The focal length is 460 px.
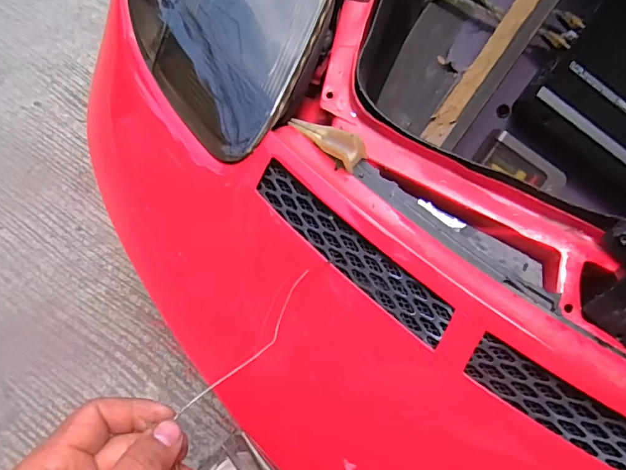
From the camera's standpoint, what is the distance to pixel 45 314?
2.955ft

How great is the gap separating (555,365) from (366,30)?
1.208 feet

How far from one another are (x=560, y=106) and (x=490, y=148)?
94 millimetres

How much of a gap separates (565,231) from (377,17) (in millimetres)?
292

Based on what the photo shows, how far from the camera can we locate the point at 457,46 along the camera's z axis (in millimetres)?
610

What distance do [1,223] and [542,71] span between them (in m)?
1.062

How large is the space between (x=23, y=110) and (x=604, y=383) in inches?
52.48

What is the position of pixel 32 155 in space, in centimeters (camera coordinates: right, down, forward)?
(-66.7, -19.0, 110.4)

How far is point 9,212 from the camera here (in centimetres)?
101.1

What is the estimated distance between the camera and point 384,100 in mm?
633

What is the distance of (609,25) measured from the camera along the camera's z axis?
566 millimetres

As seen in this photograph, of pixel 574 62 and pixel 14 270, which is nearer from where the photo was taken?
pixel 574 62

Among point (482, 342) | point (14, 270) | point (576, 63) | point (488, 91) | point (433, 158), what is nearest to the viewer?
point (482, 342)

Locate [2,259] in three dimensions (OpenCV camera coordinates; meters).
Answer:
(-0.638, 0.051, 0.954)

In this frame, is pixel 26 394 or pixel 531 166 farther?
pixel 26 394

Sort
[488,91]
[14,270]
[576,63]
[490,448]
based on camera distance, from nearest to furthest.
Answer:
[488,91]
[576,63]
[14,270]
[490,448]

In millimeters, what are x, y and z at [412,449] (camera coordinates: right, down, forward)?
(306, 662, 1412)

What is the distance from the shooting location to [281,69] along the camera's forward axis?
461 mm

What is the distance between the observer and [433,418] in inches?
54.27

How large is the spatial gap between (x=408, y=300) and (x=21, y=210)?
0.964m

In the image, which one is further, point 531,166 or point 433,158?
point 531,166

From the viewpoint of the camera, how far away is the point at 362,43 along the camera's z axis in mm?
485

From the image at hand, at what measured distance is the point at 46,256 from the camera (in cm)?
96.9
